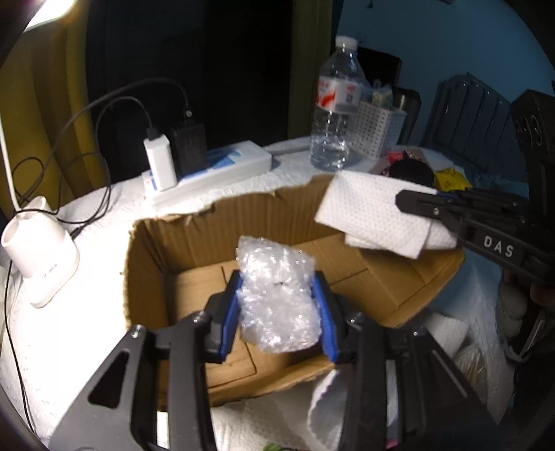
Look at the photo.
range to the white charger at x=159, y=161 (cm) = 20.9
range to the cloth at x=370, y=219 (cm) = 16.5
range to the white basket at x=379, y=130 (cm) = 35.2
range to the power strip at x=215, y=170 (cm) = 27.0
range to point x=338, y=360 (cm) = 6.4
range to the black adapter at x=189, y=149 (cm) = 23.4
